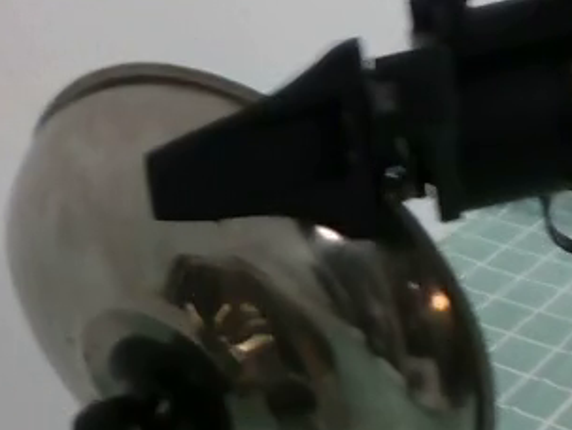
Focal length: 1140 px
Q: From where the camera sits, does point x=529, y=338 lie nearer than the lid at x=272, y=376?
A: nope
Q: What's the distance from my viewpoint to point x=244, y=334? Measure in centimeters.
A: It's roughly 36.8 centimeters from the lens.
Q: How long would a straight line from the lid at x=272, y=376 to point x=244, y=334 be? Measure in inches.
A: roughly 0.7 inches
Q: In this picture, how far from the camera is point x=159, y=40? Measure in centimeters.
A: 71.1 centimeters.
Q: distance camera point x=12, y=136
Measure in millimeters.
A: Depth: 634 millimeters.
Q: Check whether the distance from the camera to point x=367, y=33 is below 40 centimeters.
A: nope
